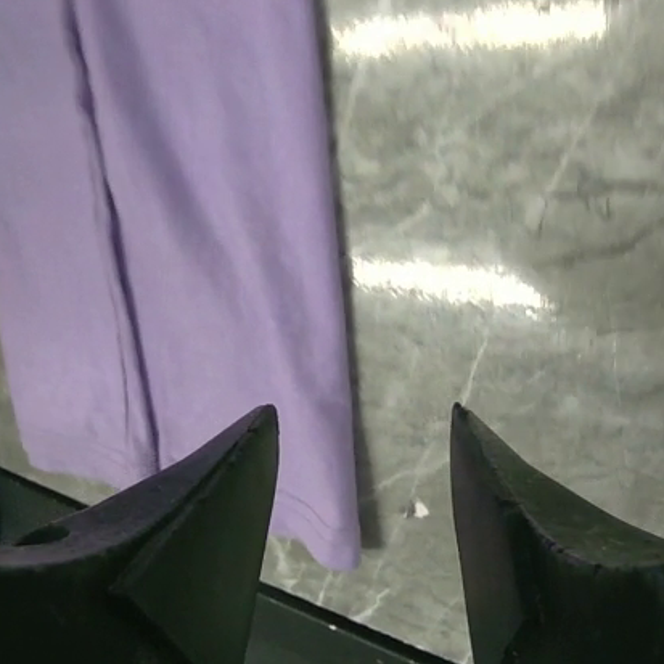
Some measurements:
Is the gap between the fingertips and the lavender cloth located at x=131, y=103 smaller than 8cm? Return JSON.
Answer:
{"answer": false}
